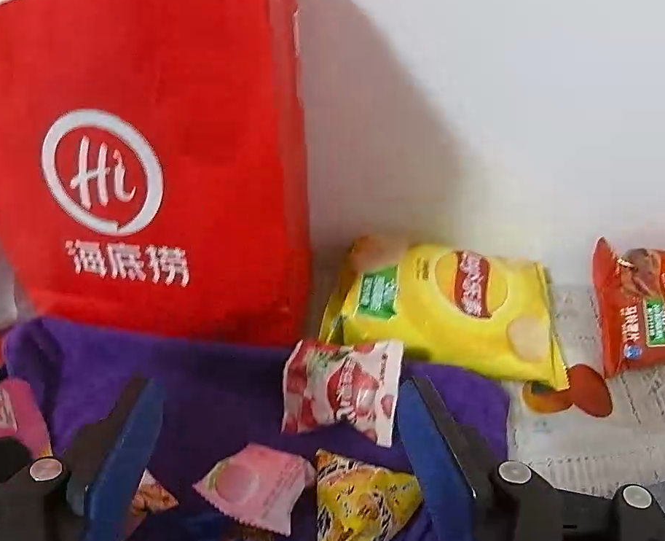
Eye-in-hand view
Camera-to-point (95, 210) range? (in mm) Digits only. -> 249
How much farther than point (580, 445) is point (565, 142) from the camera? (in mm) Digits only. -> 48
Tell me how far into the scene point (186, 500) sits, measured from the camera. (in mm) Digits only. -> 232
At what distance from the camera does point (175, 90) appear? (in mm) Digits only. -> 196
How far away does point (430, 33) sit from the point where this was shot? (in mm) Digits only. -> 272
Point (499, 2) is how far from the camera? (in mm) Digits only. -> 252
